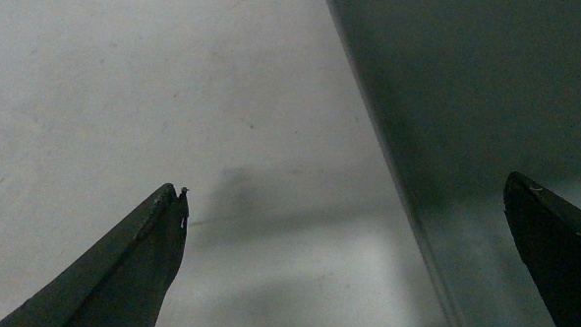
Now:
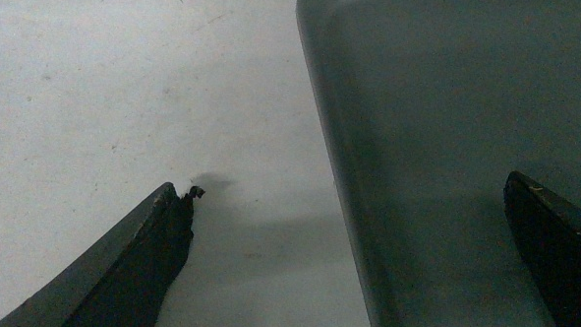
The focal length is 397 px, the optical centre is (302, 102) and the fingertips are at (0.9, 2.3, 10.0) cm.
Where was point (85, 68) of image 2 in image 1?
[138, 42]
